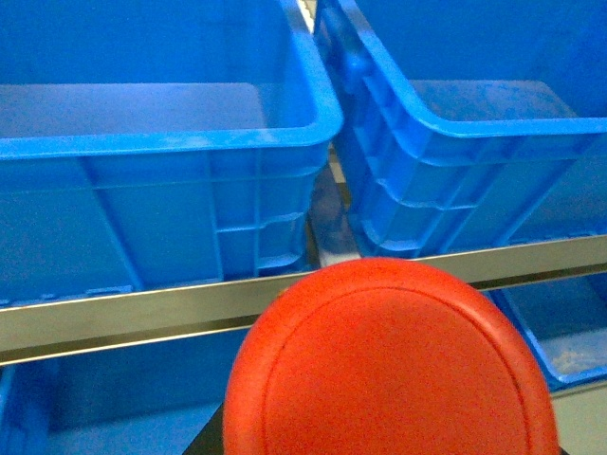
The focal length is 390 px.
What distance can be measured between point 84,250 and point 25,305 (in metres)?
0.075

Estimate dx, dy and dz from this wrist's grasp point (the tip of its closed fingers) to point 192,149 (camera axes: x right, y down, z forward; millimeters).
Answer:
(-70, -68, 94)

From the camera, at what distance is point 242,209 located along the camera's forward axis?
0.813ft

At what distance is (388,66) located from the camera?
0.899 ft

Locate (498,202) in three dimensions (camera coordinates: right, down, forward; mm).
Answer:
(152, -30, 316)

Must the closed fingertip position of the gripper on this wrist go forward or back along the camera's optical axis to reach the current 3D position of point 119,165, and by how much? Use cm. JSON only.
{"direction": "forward", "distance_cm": 9.4}

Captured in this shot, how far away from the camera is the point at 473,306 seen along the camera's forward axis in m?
0.083

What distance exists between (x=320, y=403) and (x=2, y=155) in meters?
0.185

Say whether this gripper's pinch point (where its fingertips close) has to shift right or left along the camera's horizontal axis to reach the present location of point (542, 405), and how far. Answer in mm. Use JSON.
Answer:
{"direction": "right", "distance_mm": 36}

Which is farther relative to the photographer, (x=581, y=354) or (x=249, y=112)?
(x=581, y=354)

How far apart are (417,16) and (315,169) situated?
1.218ft

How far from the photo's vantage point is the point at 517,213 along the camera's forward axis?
33.7cm

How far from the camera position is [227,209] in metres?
0.241

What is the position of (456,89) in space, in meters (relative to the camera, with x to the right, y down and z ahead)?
(0.214, -0.225, 0.575)

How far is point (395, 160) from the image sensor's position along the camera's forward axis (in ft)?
0.933

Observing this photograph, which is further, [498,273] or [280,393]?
[498,273]

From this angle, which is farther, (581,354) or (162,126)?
(581,354)

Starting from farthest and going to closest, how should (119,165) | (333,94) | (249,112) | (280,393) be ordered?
(249,112), (333,94), (119,165), (280,393)

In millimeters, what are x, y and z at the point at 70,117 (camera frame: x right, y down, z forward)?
(-274, -138, 430)

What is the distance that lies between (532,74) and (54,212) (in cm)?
68.0

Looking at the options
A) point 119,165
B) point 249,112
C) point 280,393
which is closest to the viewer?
point 280,393

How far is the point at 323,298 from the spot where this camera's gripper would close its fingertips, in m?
0.021

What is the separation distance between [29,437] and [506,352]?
2.515 feet

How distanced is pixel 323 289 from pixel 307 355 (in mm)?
14

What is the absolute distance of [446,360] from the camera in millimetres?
68

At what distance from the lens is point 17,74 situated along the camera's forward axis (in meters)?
0.438

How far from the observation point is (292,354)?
69mm
